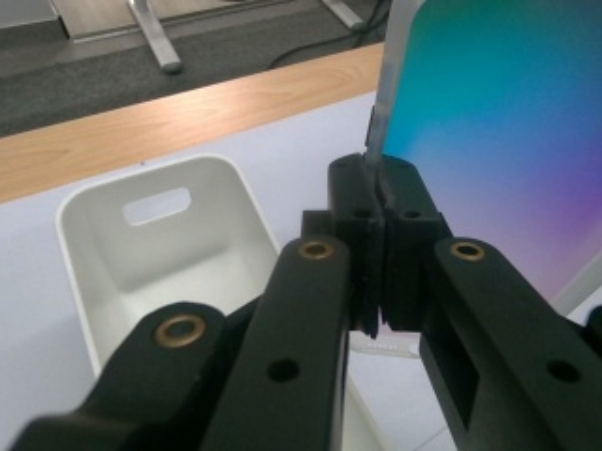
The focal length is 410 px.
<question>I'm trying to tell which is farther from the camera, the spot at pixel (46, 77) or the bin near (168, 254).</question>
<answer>spot at pixel (46, 77)</answer>
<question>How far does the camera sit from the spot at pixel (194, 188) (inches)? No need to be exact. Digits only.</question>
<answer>10</answer>
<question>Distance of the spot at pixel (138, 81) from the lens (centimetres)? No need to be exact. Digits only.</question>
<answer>141</answer>
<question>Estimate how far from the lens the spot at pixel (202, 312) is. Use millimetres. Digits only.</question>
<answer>68</answer>
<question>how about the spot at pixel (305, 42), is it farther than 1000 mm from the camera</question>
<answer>yes</answer>
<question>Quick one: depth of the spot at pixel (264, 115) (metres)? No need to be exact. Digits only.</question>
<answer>0.44</answer>
